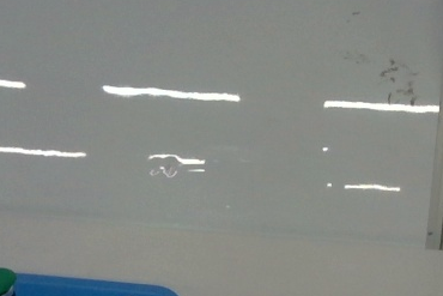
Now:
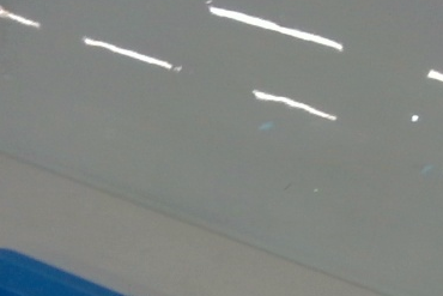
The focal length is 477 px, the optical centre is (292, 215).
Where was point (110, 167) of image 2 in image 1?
[5, 192]
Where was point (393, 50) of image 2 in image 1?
[225, 30]
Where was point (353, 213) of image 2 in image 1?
[231, 174]
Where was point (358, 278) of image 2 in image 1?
[251, 230]
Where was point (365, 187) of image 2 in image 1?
[235, 149]
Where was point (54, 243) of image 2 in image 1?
out of view
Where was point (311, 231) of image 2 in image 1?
[200, 200]
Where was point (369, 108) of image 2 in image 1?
[219, 81]
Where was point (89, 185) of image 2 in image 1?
out of view
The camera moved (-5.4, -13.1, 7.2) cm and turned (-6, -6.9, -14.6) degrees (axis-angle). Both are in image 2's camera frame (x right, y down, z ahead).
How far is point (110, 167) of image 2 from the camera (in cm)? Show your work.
Same point in image 1: (5, 192)
Lens distortion: small
Without the rotation = (5, 192) rotated by (6, 6.9, 14.6) degrees = (94, 83)
Disparity in y = 83 − 167 = -84 px
Pixels from centre = 83 − 215 = -132 px
Depth = (focal length × move down − pixels from centre × move ahead) ÷ disparity = (477 × (-13.1) − (-132) × 7.2) ÷ (-84) = (-6248.7 − (-950.4)) ÷ (-84) = -5298.3 ÷ (-84) = 63.1 cm
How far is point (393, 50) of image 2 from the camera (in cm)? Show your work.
Same point in image 1: (225, 30)
Lens distortion: small
Without the rotation = (225, 30) rotated by (6, 6.9, 14.6) degrees = (338, -33)
Disparity in y = -33 − 50 = -83 px
Pixels from centre = -33 − 215 = -248 px
Depth = (focal length × move down − pixels from centre × move ahead) ÷ disparity = (477 × (-13.1) − (-248) × 7.2) ÷ (-83) = (-6248.7 − (-1785.6)) ÷ (-83) = -4463.1 ÷ (-83) = 53.8 cm
